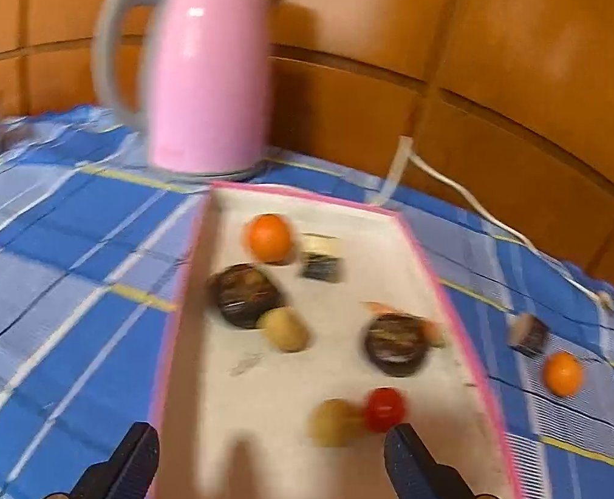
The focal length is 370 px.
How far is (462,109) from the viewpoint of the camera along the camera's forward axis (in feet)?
1.583

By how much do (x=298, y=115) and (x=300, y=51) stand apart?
100 mm

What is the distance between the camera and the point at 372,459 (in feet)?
0.571

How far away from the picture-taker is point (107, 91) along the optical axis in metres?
0.325

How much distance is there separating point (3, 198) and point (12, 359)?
0.266 meters

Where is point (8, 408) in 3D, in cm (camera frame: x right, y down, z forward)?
(-16.4, 7.9, 14.1)

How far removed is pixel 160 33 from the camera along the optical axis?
0.314 m

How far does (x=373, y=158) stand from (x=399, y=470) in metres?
0.502

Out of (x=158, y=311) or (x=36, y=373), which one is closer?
(x=36, y=373)

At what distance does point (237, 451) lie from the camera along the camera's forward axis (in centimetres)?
16.1

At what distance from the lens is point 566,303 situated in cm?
39.2

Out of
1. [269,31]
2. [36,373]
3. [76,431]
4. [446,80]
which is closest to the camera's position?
[76,431]

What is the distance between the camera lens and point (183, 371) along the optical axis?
0.189 m

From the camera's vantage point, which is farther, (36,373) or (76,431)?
(36,373)

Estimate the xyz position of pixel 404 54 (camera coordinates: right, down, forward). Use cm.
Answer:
(13.8, -27.7, 45.8)

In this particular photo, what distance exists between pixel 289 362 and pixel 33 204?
324 mm

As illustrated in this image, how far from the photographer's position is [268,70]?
1.257ft

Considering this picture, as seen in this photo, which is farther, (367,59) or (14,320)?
(367,59)

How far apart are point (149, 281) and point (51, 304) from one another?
7.5 centimetres

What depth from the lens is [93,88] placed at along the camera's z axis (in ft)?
1.881

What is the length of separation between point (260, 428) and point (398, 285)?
0.605ft

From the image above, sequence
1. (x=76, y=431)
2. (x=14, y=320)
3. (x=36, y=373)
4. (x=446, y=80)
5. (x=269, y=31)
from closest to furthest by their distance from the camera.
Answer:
1. (x=76, y=431)
2. (x=36, y=373)
3. (x=14, y=320)
4. (x=269, y=31)
5. (x=446, y=80)

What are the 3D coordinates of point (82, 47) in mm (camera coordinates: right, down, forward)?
(-390, -403, 529)
